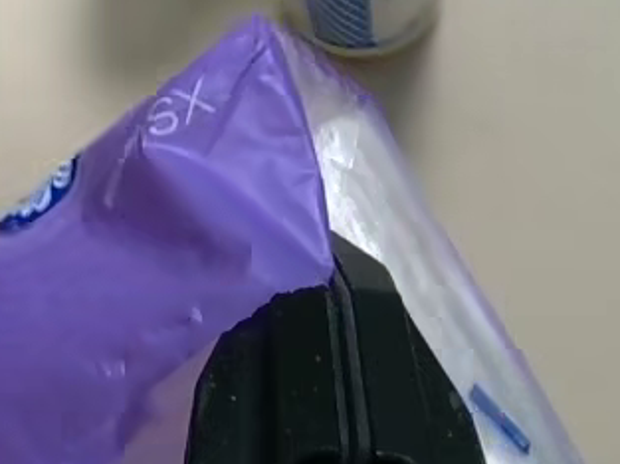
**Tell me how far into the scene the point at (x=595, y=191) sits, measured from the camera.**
22.6 cm

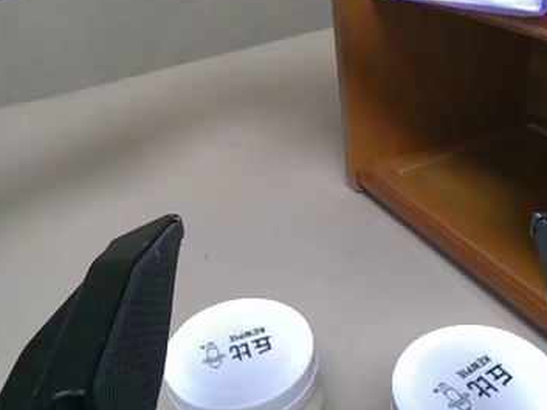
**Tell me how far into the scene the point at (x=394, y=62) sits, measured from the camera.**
36.9 cm

